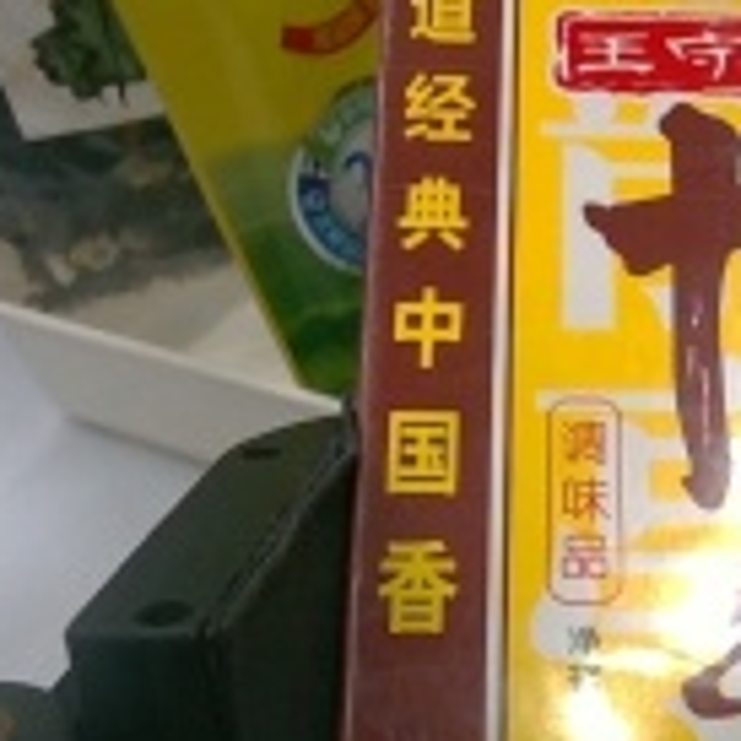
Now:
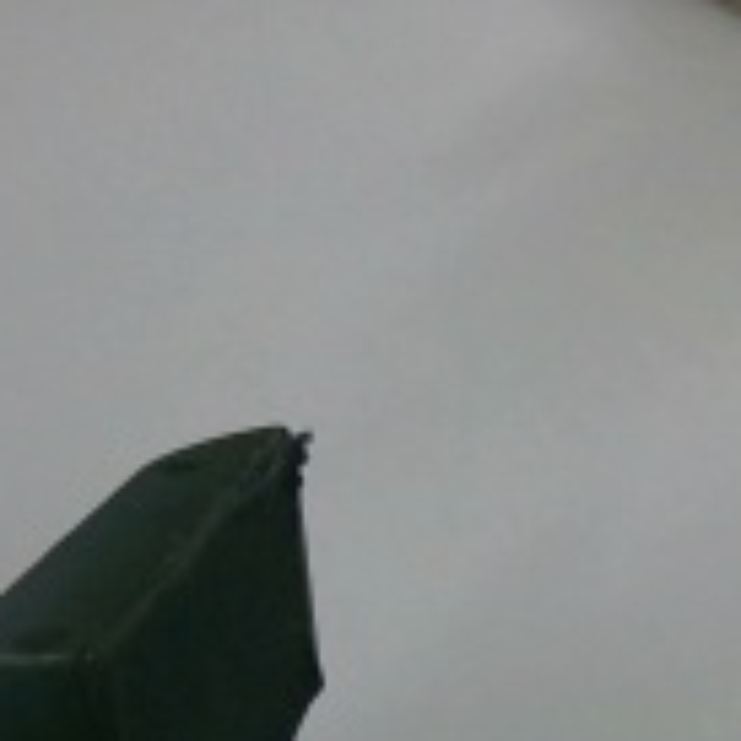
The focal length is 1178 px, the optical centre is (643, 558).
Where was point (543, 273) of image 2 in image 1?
out of view
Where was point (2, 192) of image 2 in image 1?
out of view
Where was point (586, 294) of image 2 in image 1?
out of view
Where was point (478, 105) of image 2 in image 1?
out of view
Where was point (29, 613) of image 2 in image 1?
on the gripper
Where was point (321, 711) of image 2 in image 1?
out of view
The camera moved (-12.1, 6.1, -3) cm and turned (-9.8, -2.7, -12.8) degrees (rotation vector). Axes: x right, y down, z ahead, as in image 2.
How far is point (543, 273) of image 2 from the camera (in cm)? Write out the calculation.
Match in image 1: out of view, so can't triangulate
Depth by eye ≈ 28.9 cm
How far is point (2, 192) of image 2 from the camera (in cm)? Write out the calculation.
Match in image 1: out of view, so can't triangulate
Depth by eye ≈ 30.4 cm
